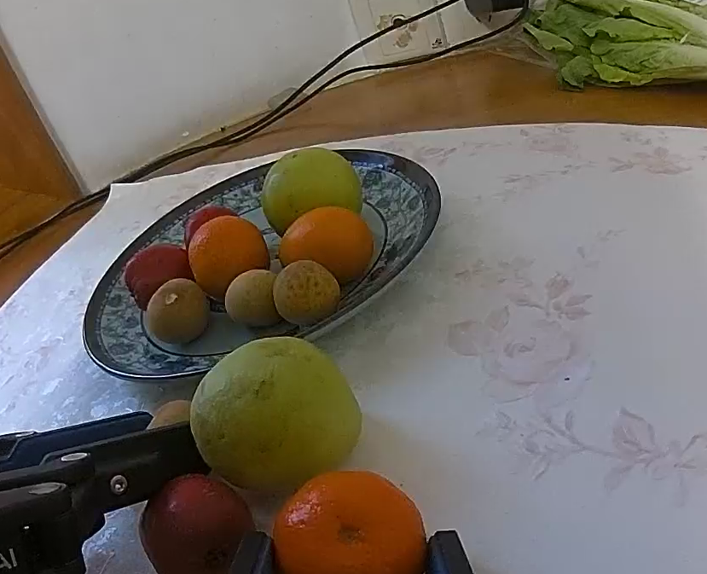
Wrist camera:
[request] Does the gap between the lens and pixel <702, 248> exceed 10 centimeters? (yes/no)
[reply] yes
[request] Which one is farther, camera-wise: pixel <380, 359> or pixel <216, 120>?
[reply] pixel <216, 120>
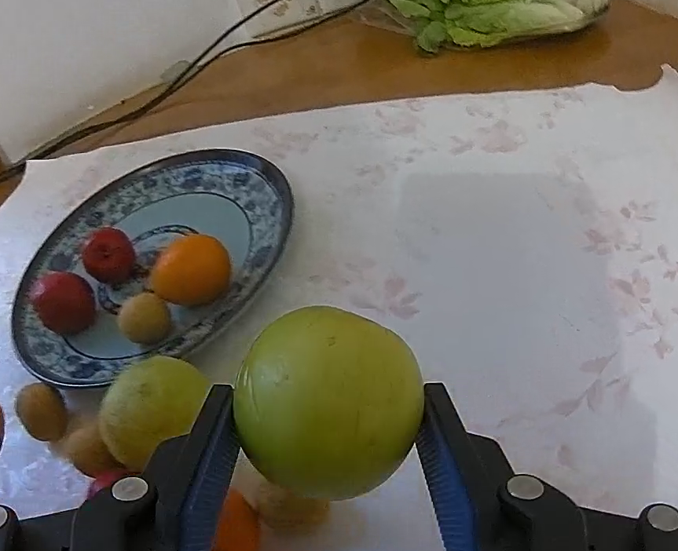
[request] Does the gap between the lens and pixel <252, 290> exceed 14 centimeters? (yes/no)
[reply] yes
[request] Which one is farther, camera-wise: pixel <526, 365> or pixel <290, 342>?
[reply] pixel <526, 365>
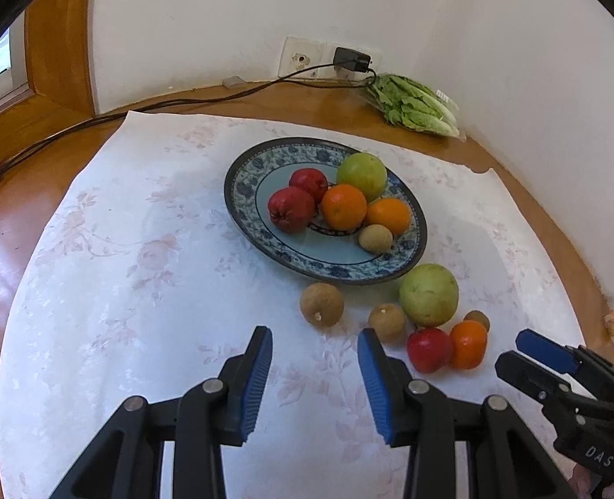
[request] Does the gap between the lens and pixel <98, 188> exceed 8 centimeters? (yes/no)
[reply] yes
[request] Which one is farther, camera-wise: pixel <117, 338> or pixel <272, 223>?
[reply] pixel <272, 223>
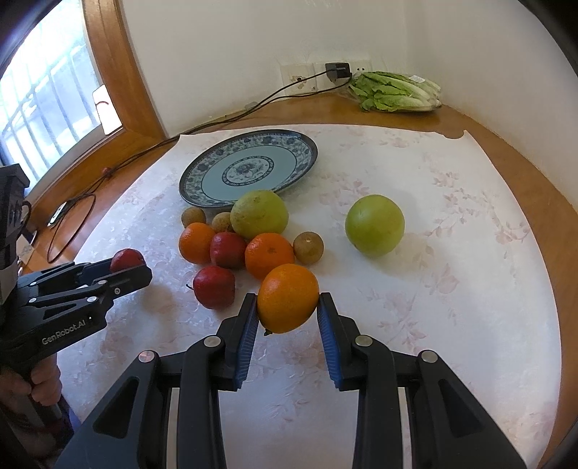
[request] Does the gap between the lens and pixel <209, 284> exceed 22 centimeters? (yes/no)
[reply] no
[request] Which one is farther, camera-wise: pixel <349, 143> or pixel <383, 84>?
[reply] pixel <383, 84>
